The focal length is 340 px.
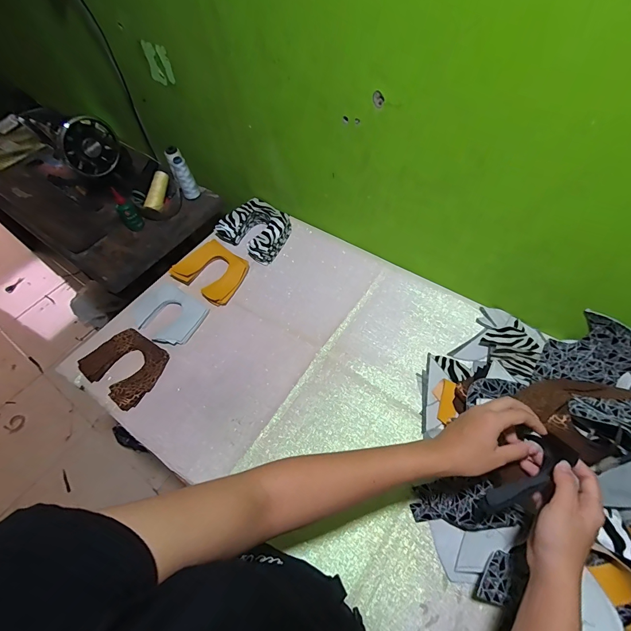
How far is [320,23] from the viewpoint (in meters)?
0.519

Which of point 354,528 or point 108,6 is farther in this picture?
point 108,6

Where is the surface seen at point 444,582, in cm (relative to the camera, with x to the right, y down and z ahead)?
(18.1, 37.4, 47.7)

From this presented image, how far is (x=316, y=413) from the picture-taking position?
61.6 centimetres

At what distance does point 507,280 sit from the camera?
0.623m

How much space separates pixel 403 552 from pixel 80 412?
148.9 centimetres

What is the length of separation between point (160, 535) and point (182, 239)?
81.6 centimetres

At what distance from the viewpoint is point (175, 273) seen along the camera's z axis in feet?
2.565

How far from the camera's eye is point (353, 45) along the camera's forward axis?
19.93 inches

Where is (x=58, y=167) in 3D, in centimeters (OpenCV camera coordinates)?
(-81.5, -47.1, 108.1)

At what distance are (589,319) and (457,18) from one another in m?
0.501

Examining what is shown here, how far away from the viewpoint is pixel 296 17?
543 mm

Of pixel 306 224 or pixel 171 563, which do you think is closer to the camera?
pixel 171 563

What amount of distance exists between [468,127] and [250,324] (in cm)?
52.0

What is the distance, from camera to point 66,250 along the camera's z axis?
3.078ft

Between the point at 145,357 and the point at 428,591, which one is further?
the point at 145,357

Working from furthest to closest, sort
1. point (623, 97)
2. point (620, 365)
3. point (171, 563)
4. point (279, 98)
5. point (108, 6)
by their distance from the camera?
point (108, 6) > point (279, 98) > point (620, 365) > point (623, 97) > point (171, 563)

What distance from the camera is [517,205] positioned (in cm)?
51.5

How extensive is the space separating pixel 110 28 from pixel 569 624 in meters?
1.310

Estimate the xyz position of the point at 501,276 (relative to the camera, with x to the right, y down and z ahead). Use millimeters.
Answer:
(343, -72, 628)

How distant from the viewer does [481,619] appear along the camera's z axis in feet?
1.471

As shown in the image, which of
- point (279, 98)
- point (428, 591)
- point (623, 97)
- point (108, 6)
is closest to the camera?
point (623, 97)

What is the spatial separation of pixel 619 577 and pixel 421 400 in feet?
1.027
